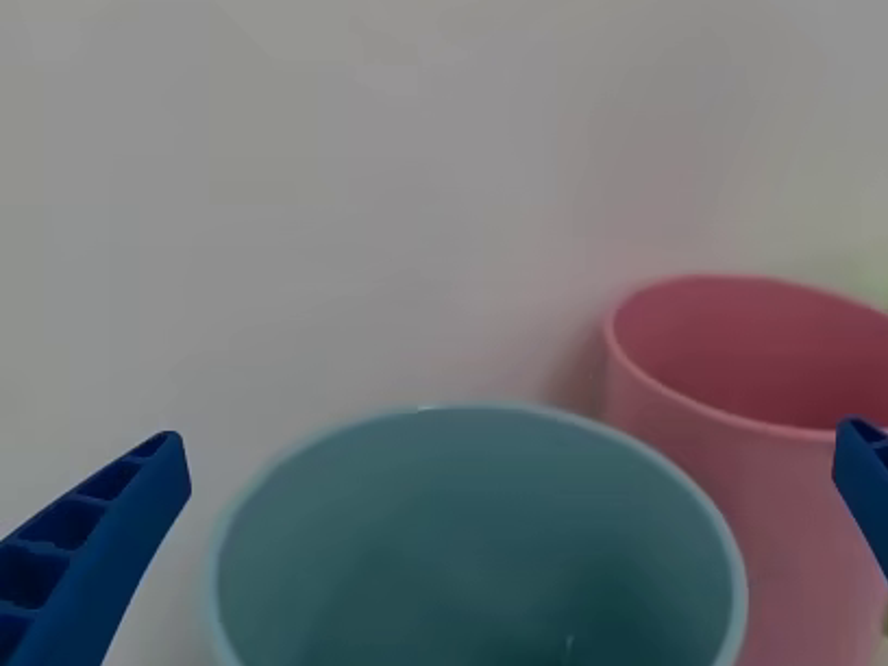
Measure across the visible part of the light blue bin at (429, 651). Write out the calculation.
True size: about 13.8 cm
Edge pixels: (218, 652), (736, 652)
Apparent size = 736 - 218 = 518 px
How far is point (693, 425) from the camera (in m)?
0.36
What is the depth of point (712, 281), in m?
0.48
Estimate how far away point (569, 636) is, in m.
0.36
